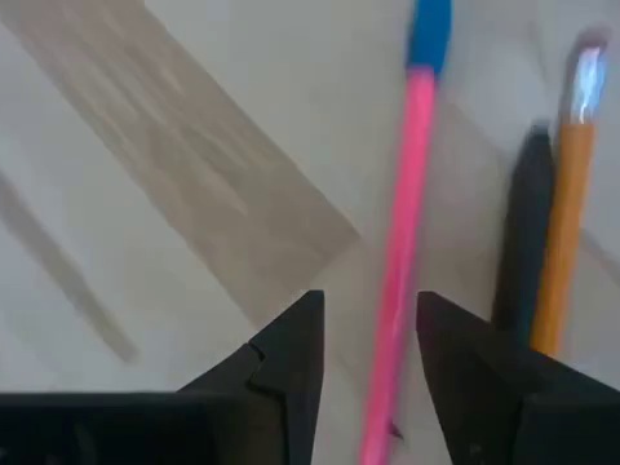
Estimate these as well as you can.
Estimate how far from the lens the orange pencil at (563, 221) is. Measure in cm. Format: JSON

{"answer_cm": 10.3}

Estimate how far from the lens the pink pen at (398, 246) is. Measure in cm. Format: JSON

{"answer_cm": 11.9}

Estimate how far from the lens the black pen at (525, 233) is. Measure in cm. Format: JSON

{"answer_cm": 10.6}

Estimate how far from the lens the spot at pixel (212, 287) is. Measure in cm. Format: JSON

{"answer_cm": 14.3}

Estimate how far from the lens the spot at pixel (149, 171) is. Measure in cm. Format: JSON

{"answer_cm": 15.0}

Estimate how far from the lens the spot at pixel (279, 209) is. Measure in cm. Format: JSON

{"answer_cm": 13.4}

